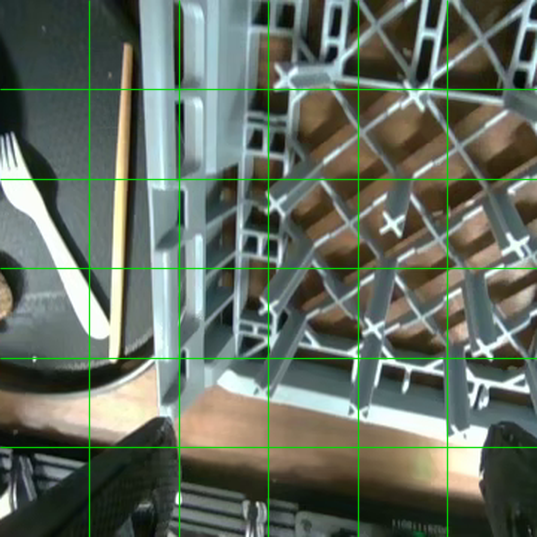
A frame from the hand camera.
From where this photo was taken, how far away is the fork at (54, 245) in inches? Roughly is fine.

14

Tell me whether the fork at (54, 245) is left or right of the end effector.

left

